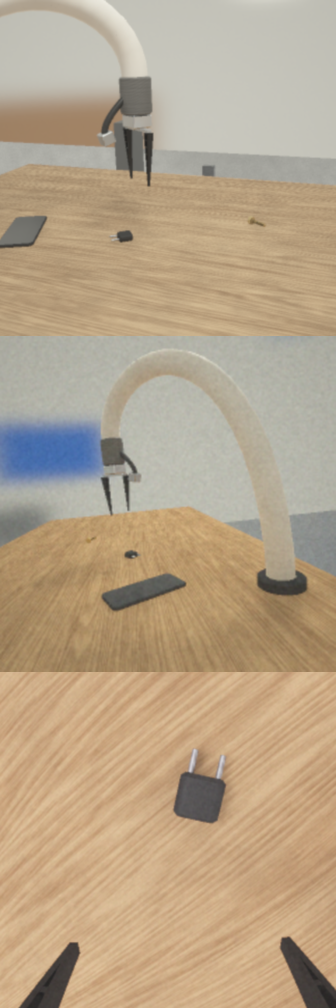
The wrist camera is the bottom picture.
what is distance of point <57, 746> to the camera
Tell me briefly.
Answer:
0.211 metres, roughly.
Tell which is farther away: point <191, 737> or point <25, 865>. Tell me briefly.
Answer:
Point <25, 865> is more distant.
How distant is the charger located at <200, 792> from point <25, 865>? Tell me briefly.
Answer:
0.153 metres or so.
